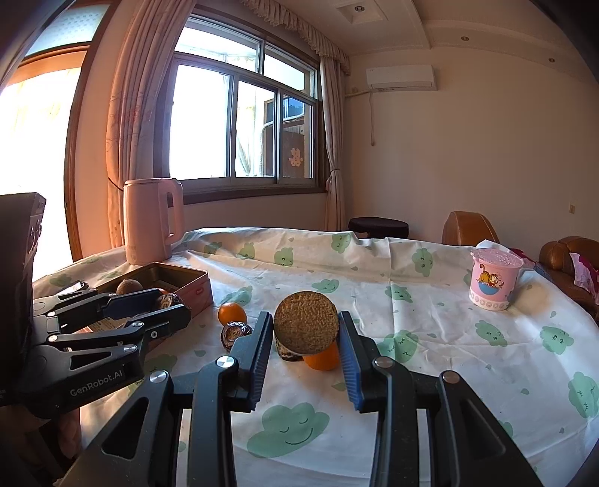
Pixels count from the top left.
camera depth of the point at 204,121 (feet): 4
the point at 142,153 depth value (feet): 3
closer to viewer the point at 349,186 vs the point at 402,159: point at 402,159
